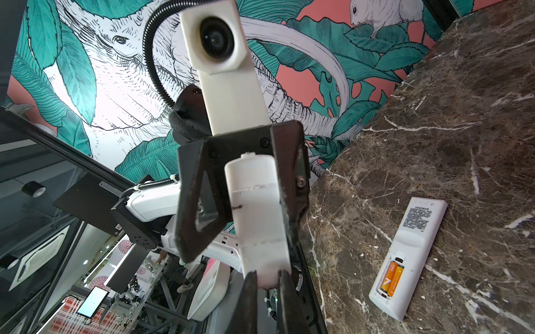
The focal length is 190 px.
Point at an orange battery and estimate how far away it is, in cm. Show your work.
Pixel: (400, 269)
Edge pixels: (389, 295), (400, 266)
Apparent span = √((400 − 389)² + (295 − 266)²) = 31 px
Actual span ≈ 4.4 cm
Depth = focal length × actual span / apparent span = 190 × 4.4 / 31 = 27.0 cm
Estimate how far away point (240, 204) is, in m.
0.094
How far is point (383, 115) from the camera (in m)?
0.547
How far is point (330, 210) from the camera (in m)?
0.519
